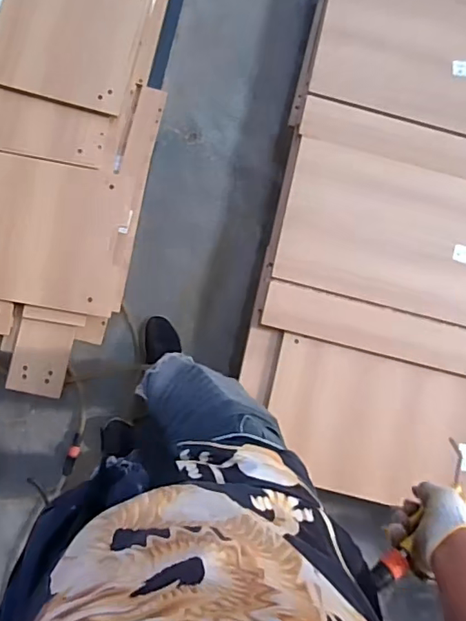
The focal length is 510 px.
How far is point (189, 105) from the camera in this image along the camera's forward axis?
1364 mm

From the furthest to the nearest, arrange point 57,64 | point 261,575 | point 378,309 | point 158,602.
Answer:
point 378,309 > point 57,64 > point 261,575 > point 158,602

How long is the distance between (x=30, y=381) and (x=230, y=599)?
2.885 ft

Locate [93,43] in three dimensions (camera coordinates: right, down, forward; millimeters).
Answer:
(-328, -626, 1098)

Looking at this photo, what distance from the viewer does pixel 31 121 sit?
3.540 ft

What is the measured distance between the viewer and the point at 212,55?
1378mm

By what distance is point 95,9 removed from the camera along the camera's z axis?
1091 millimetres

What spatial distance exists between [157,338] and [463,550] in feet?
2.84

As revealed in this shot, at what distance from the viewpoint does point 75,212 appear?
1091mm

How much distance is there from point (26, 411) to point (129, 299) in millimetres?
383

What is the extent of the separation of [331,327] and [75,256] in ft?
2.01

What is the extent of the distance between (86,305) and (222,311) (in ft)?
1.33

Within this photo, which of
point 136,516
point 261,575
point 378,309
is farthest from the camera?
point 378,309

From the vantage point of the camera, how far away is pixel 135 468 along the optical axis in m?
0.56

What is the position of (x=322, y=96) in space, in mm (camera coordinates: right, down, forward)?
(211, -525, 1222)

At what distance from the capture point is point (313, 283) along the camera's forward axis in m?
1.22

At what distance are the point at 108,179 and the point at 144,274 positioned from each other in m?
0.29

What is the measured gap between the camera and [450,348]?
4.173 feet

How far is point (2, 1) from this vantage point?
1045 millimetres

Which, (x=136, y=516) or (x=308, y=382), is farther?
(x=308, y=382)

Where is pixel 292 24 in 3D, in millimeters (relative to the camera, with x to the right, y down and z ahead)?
(162, -811, 1386)

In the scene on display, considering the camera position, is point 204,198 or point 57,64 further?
point 204,198
